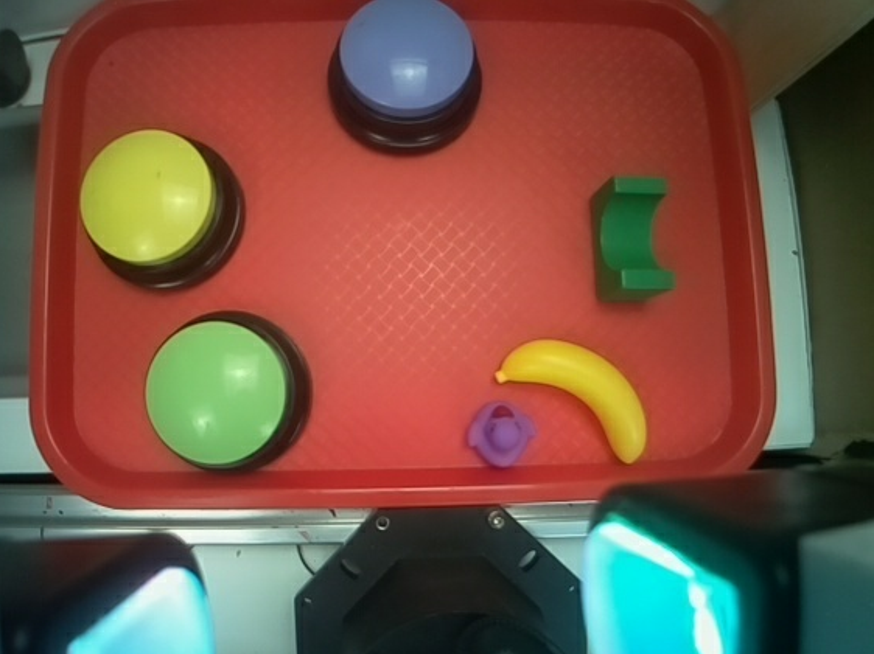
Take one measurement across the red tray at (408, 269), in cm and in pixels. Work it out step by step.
True span ≈ 40.3 cm
Edges: (36, 253), (762, 253)
Span in pixels = 762 - 36 = 726 px
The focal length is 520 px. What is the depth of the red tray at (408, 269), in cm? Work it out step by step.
Depth = focal length · true span / span in pixels = 520 · 40.3 / 726 = 28.9 cm
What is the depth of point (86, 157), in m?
0.287
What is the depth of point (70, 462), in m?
0.266
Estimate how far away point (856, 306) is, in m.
0.270
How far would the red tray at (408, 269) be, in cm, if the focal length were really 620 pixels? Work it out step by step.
Depth = focal length · true span / span in pixels = 620 · 40.3 / 726 = 34.4 cm
